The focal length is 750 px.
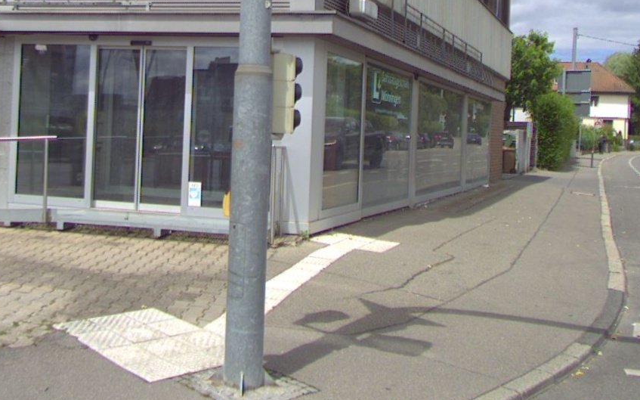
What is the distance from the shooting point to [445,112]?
60.1 feet

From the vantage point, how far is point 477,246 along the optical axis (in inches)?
369

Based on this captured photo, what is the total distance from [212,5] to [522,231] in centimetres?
551

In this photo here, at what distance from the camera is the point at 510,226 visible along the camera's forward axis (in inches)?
470

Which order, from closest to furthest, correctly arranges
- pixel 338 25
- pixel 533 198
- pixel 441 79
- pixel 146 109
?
pixel 338 25 → pixel 146 109 → pixel 441 79 → pixel 533 198

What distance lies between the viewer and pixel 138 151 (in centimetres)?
915

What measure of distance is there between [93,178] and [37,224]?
266 centimetres

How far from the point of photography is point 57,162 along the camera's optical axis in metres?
9.41

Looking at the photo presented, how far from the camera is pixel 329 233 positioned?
9381 millimetres

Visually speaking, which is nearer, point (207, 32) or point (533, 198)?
point (207, 32)

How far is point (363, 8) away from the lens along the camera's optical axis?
378 inches

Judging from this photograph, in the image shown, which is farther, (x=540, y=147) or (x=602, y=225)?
(x=540, y=147)

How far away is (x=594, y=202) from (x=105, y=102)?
39.2 feet

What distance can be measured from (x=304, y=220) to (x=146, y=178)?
2.04 metres

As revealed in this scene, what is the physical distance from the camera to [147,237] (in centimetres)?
817

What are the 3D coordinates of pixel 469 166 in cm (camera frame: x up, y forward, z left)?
(79, 1869, -346)

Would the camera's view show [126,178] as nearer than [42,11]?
No

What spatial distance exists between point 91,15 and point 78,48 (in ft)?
1.96

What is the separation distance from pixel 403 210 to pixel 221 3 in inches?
209

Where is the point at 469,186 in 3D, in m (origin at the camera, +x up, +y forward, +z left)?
(0.35, 18.81, -3.47)

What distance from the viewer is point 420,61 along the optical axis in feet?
40.7

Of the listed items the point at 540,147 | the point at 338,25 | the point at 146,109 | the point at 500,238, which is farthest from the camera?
the point at 540,147

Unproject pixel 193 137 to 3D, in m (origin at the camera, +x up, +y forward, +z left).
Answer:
(1.73, 21.44, 3.64)
